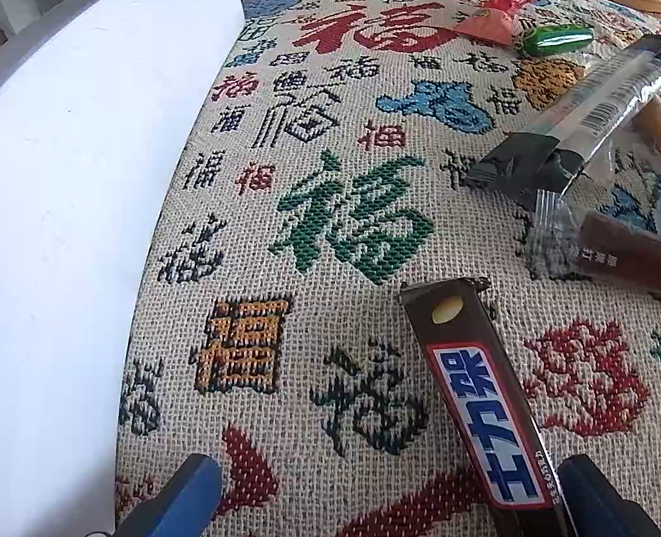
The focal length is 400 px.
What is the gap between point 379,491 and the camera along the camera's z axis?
10.0 cm

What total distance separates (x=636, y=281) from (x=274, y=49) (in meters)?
0.273

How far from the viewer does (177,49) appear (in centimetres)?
18.5

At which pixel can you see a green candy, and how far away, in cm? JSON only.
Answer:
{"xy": [558, 39], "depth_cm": 22.1}

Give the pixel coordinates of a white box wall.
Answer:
(27, 222)

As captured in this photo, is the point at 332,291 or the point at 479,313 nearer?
the point at 479,313

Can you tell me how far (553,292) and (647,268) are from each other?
39 millimetres

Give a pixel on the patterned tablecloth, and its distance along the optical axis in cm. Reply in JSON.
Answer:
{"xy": [316, 222], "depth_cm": 16.0}

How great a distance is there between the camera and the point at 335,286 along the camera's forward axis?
140 millimetres

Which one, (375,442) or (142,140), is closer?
(375,442)

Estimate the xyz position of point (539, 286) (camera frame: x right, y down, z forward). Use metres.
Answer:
(0.075, 0.004, 0.130)

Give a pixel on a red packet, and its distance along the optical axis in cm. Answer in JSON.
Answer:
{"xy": [500, 13], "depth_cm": 23.3}

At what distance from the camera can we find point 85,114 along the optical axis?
11.5 cm

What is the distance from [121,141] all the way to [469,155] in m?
0.151

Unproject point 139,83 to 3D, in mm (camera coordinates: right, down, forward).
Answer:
(-88, -87, 151)

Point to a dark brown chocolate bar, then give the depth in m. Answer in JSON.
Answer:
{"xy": [478, 415], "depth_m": 0.092}

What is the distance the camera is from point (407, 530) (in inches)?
3.62

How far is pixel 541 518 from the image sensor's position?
0.244 feet

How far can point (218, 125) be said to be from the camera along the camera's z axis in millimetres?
214

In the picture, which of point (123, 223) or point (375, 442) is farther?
point (123, 223)

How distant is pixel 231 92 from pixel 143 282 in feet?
0.466

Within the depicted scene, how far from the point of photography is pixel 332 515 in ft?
0.319
